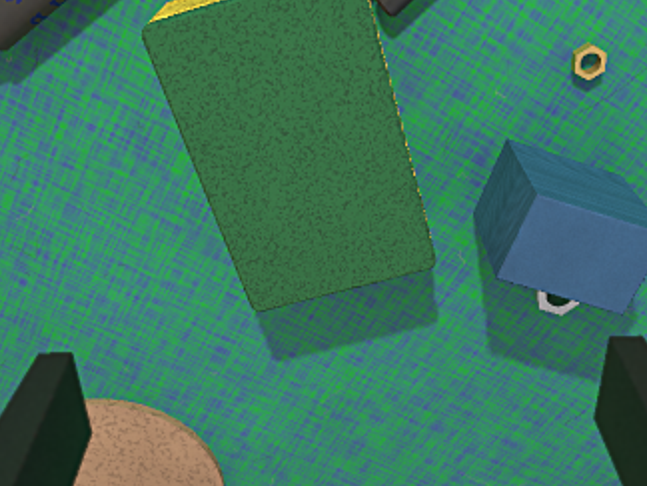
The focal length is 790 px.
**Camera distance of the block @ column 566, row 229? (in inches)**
9.2in

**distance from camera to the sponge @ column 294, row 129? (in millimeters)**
233mm

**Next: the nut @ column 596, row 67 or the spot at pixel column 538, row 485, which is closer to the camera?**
The nut @ column 596, row 67

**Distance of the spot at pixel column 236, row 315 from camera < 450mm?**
Yes

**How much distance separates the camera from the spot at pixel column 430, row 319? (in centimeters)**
30.4cm

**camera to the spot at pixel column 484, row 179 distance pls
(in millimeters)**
277mm

